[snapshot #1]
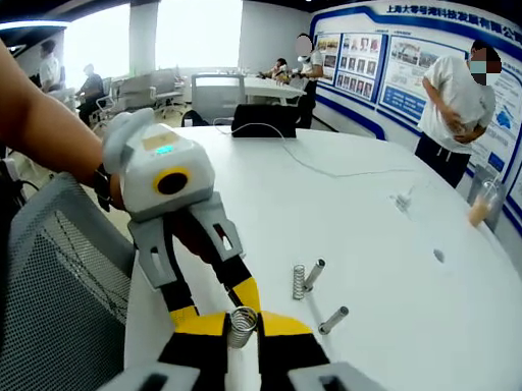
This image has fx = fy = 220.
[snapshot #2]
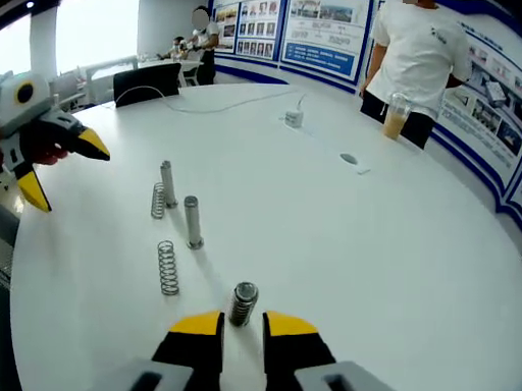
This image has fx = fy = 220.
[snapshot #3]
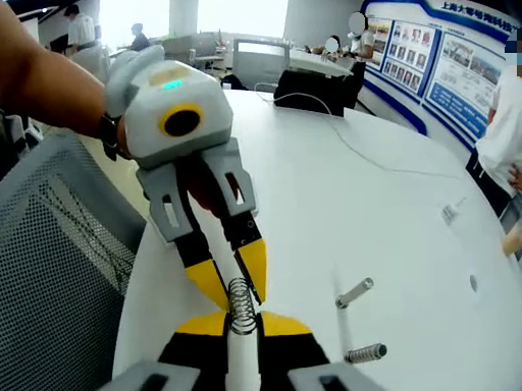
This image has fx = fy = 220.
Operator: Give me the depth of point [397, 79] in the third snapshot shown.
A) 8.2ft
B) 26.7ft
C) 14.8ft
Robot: A
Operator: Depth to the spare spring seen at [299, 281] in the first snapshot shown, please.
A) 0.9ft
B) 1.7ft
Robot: A
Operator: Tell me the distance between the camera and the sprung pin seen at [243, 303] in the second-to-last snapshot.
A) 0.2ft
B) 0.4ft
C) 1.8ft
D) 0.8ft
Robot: B
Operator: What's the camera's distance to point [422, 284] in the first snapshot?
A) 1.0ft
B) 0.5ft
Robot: A
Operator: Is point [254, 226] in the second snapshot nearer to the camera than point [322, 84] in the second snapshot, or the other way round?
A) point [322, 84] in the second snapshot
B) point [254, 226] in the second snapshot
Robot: B
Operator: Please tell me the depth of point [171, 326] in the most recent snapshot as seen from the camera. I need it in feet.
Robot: 0.6ft
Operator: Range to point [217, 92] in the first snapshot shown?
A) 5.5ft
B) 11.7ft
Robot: A
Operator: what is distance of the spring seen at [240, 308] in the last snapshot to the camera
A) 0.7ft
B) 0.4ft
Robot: B
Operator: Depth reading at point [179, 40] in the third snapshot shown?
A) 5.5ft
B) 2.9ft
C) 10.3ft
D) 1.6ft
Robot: C
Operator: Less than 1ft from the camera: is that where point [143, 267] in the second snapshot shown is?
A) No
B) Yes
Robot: B
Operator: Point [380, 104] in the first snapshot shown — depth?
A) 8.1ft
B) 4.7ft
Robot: A
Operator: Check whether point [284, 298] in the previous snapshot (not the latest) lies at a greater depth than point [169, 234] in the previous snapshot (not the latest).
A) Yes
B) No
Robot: B
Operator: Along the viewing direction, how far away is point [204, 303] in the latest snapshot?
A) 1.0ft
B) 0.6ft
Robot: B
